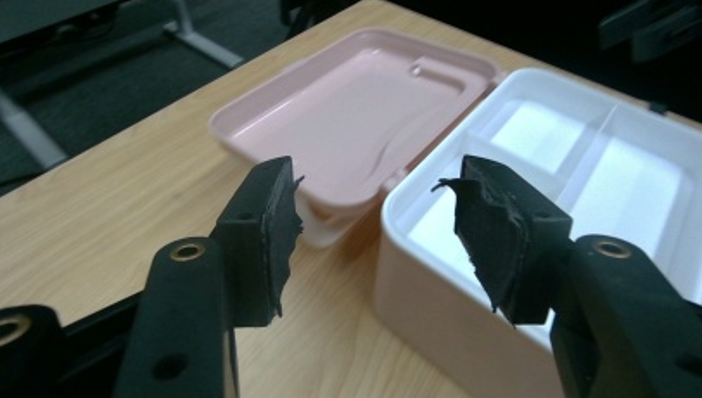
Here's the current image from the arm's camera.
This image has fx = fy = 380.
How far is pixel [410, 158] from me, looking through this camera?
=> Approx. 267 millimetres
Report the depth value at pixel [325, 308].
=> Approx. 309 millimetres
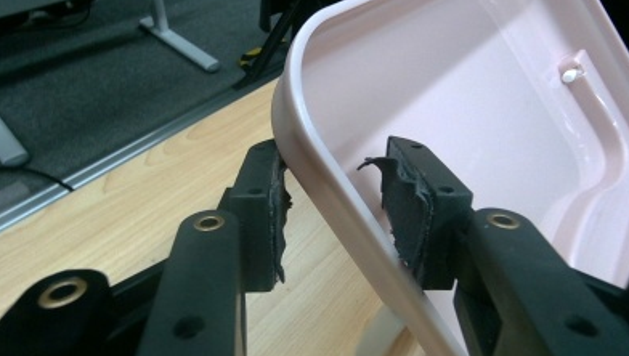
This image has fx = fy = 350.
How far is pixel [174, 10] from me, looking through this camera?
=> Approx. 1746 millimetres
Report the depth value at pixel [93, 98].
=> Approx. 1276 millimetres
